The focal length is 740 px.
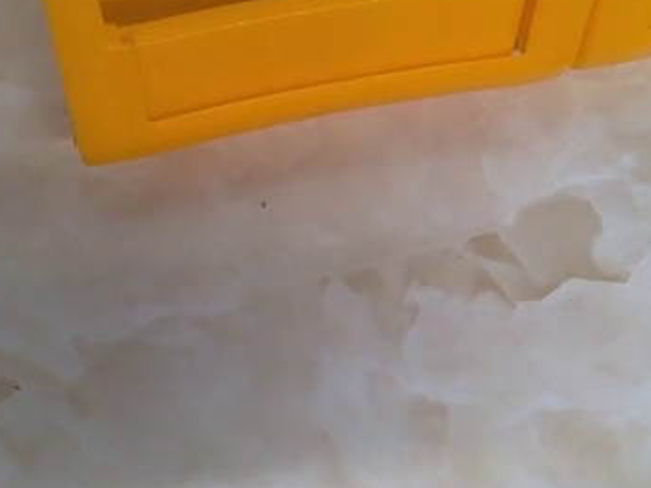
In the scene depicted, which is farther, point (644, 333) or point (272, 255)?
point (644, 333)

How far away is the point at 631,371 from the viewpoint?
208mm

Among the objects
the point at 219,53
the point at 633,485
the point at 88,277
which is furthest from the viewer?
the point at 633,485

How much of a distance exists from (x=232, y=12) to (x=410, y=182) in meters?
0.073

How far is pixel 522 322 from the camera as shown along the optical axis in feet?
0.664

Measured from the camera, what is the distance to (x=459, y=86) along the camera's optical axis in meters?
0.183

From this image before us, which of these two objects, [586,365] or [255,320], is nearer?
[255,320]

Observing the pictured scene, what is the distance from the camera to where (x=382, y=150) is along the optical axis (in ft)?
0.668

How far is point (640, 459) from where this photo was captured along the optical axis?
20.2 cm

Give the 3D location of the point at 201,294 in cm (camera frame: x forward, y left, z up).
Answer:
(18.2, 3.1, -1.3)

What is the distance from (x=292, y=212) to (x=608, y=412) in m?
0.099

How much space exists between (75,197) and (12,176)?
1.7 cm

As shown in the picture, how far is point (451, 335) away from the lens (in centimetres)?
19.6

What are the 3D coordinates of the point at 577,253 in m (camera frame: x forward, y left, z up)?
(0.211, -0.068, -0.003)

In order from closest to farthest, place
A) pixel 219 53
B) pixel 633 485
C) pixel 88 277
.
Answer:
pixel 219 53 < pixel 88 277 < pixel 633 485

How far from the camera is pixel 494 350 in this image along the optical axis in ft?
0.651

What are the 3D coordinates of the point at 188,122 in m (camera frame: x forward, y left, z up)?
(0.159, 0.030, 0.026)

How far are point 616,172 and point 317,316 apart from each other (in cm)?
9.8

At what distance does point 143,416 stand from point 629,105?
16.4 cm

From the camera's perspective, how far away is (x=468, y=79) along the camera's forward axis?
0.182 meters

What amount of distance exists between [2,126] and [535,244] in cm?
14.4

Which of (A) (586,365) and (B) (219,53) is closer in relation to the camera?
(B) (219,53)

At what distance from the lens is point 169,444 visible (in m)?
0.171
